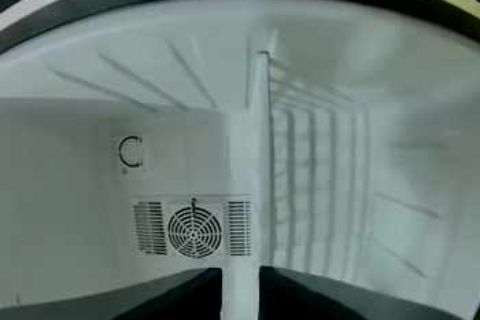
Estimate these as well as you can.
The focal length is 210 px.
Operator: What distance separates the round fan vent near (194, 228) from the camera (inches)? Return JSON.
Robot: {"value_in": 11.5}
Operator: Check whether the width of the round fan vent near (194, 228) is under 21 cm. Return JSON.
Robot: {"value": true}
